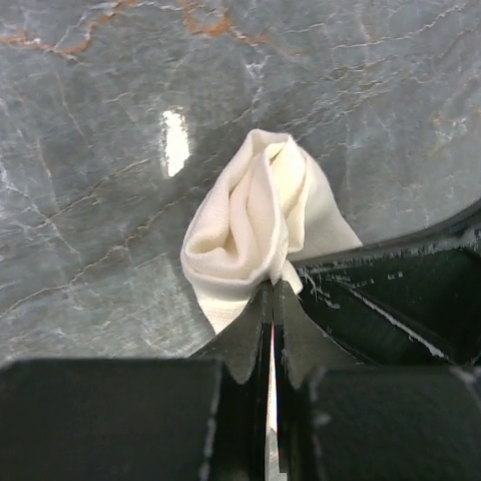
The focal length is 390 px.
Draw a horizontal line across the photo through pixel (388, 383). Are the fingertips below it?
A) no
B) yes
A
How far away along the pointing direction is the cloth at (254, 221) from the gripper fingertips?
0.017 meters.
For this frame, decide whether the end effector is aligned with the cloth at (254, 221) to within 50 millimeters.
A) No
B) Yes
B
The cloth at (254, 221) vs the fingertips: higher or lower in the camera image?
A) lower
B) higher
B
